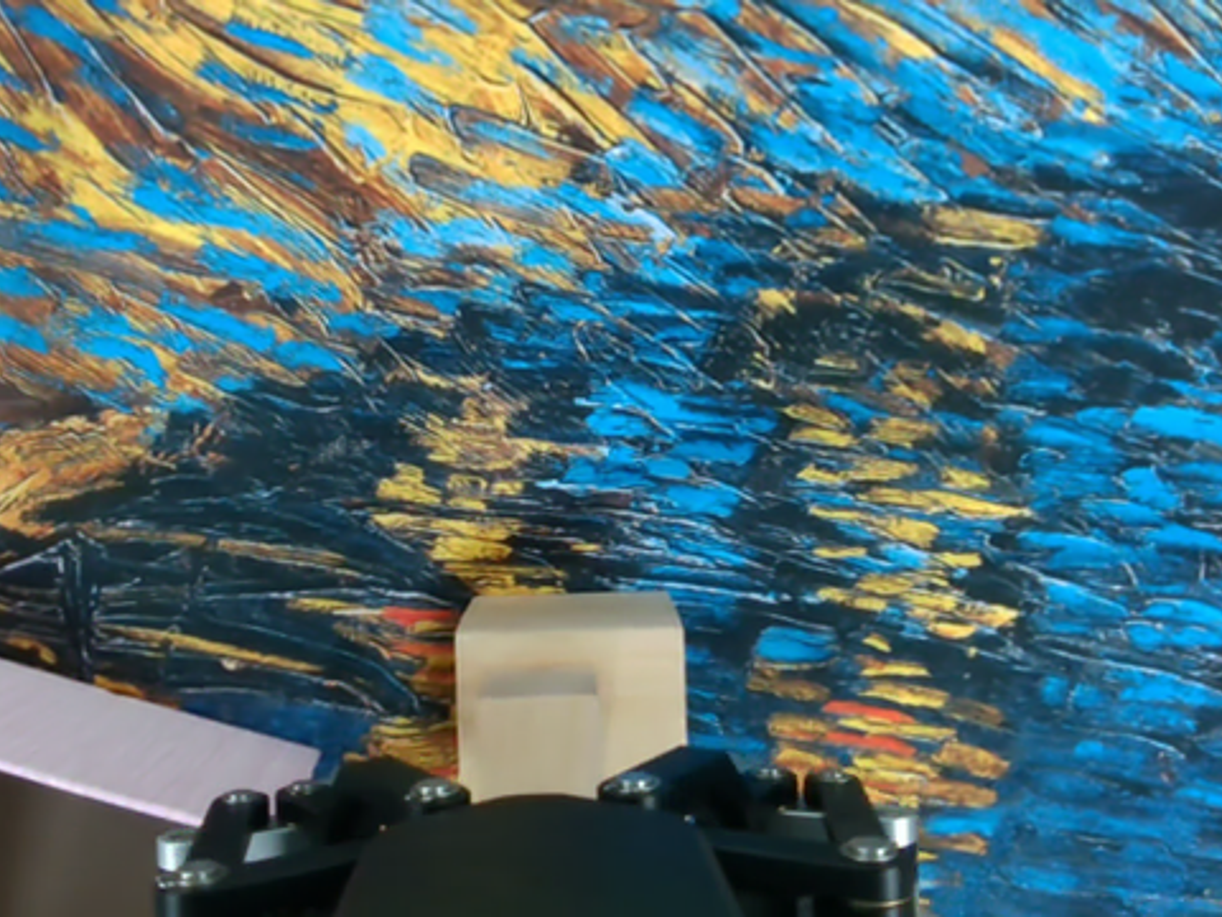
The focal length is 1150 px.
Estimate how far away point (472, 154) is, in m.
0.348
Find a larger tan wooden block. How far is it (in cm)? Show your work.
Pixel: (568, 658)
Endpoints: (456, 698), (683, 692)
Apparent size = sqrt((683 - 456)**2 + (698 - 692)**2) = 227 px
Actual size ~ 6.0 cm
Depth = focal length * actual size / apparent size = 1150 * 6.0 / 227 = 30.4 cm
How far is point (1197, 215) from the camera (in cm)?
34.1
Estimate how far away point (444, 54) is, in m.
0.346
